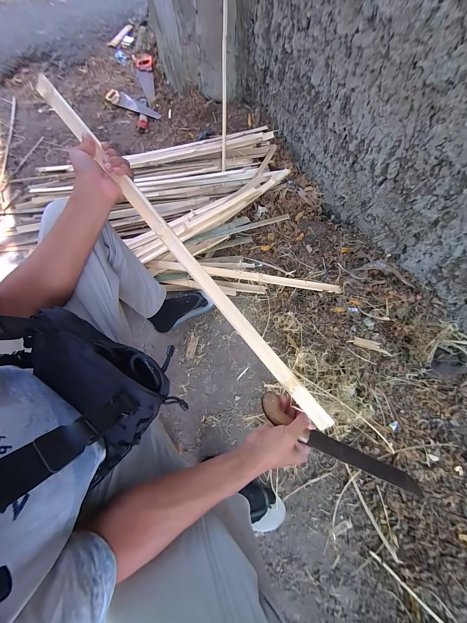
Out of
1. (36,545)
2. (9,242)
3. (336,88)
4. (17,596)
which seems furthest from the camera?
(9,242)

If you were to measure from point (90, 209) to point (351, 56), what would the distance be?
90.8 cm

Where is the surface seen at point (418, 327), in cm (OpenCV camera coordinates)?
(59.4, 5.3, 68.6)

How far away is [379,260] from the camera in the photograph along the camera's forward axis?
0.800 meters

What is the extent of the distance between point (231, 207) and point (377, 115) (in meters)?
0.534

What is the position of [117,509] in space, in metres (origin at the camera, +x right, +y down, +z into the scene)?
(-0.162, 0.275, 0.297)

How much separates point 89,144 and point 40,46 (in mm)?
2209

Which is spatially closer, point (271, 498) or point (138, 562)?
point (138, 562)

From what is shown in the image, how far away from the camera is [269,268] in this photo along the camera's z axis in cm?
90.0

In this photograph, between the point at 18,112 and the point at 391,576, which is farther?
the point at 18,112

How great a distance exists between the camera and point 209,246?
2.924 ft

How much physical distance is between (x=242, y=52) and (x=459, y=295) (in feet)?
4.880

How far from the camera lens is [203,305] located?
822 mm

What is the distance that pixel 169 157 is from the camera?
3.395 feet

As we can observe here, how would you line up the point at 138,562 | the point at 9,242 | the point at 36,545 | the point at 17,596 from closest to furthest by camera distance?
the point at 17,596 → the point at 36,545 → the point at 138,562 → the point at 9,242

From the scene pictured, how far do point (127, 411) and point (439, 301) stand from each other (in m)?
0.959

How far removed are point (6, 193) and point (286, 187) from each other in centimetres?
138.5

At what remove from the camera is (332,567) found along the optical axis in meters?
0.573

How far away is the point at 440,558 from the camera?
549 millimetres

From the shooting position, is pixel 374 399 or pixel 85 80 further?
pixel 85 80

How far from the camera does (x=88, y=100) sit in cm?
139.5

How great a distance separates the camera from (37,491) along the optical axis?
0.213 meters

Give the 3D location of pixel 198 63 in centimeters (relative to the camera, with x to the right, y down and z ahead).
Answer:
(-17.2, -123.7, 106.6)
